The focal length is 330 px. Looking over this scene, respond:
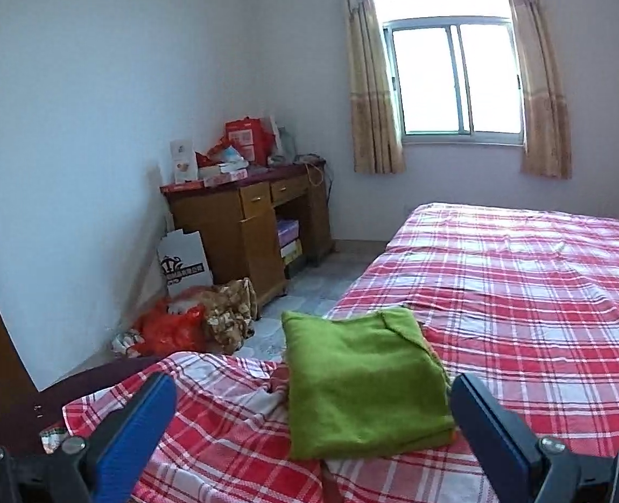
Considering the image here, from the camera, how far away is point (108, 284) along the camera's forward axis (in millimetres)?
1422

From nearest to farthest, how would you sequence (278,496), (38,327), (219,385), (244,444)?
(278,496)
(244,444)
(219,385)
(38,327)

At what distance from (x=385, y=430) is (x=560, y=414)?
222 millimetres

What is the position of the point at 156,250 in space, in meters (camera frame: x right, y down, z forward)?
(-0.844, -0.019, 1.696)

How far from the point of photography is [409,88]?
6.778 ft

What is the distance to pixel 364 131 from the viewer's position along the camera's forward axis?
84.05 inches

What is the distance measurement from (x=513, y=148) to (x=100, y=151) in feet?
7.875

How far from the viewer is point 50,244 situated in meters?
1.128

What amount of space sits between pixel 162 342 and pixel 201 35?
193.1 centimetres

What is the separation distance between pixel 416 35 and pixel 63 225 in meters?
2.434

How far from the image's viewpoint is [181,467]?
280 millimetres

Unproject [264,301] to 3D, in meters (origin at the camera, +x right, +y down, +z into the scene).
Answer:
(-0.246, 0.270, 1.765)

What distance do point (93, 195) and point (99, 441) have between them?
5.326 ft

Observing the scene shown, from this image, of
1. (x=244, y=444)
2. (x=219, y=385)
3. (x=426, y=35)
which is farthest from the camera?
(x=426, y=35)

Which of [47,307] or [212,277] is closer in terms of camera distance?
[47,307]

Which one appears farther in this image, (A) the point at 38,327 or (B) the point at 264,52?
(B) the point at 264,52

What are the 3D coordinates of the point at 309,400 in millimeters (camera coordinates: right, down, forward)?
(0, 157, 326)

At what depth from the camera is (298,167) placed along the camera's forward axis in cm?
207.1

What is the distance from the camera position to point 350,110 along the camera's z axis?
6.996 ft

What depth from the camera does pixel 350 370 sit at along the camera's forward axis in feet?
1.191

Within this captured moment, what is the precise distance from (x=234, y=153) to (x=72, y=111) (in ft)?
3.289

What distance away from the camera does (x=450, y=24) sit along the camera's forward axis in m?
1.759

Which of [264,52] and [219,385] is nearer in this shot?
[219,385]
